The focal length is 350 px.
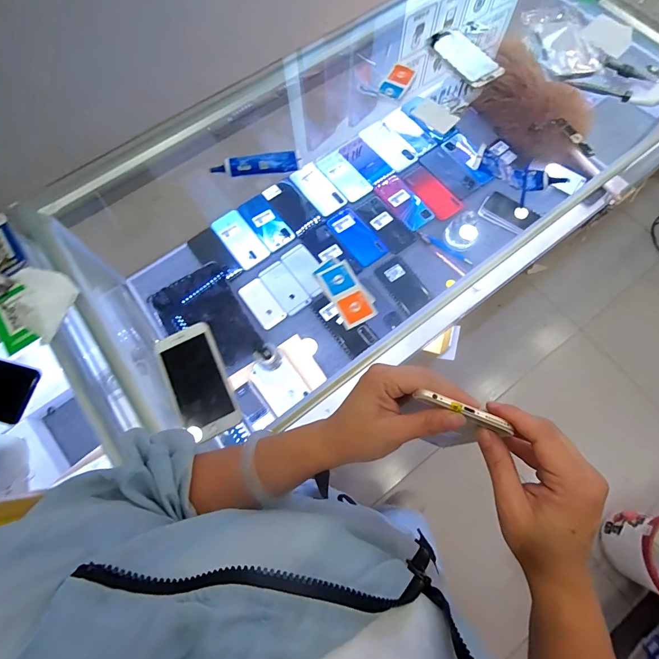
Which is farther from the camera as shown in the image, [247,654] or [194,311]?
[194,311]

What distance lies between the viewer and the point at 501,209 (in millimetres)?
841

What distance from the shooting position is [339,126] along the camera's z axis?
1.976 m

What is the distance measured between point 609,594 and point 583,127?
140.6 cm

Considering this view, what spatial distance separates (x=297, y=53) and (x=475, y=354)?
151.9 cm

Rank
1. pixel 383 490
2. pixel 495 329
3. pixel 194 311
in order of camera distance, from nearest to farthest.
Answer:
pixel 194 311
pixel 383 490
pixel 495 329

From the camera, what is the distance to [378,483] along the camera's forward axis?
4.084 feet

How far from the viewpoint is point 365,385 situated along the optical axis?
27.8 centimetres

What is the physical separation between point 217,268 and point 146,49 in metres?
0.804

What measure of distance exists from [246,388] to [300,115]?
1.604 meters

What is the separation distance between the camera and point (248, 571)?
182 millimetres

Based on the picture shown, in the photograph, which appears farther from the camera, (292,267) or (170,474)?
(292,267)

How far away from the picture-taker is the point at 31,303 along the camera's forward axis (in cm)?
49.4

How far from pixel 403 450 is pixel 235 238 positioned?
906 millimetres

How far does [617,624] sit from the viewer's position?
1.108 m

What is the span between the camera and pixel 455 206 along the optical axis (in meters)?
0.857

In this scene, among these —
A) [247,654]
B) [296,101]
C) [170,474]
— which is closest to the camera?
[247,654]

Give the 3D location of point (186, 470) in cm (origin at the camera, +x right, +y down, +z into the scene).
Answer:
(-12.5, 12.4, 31.5)

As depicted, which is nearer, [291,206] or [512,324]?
[291,206]

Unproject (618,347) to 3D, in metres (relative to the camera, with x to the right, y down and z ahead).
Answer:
(1.127, 0.068, 1.362)

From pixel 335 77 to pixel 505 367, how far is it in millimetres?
1606

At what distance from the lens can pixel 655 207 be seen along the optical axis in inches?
59.25

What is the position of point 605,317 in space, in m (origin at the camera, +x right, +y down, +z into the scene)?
(1.101, -0.049, 1.390)
